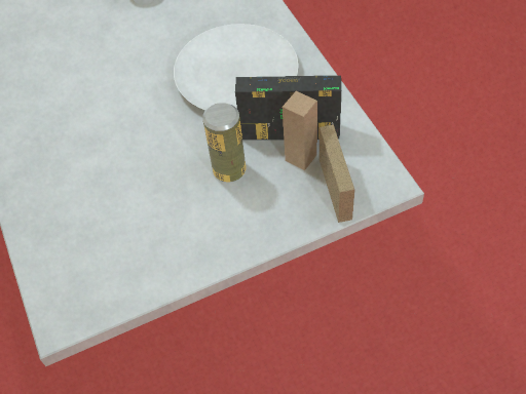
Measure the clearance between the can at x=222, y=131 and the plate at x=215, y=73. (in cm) 7.0
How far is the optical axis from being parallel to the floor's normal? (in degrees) 35
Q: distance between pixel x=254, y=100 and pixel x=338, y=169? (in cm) 17.4
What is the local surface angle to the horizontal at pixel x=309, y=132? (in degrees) 90
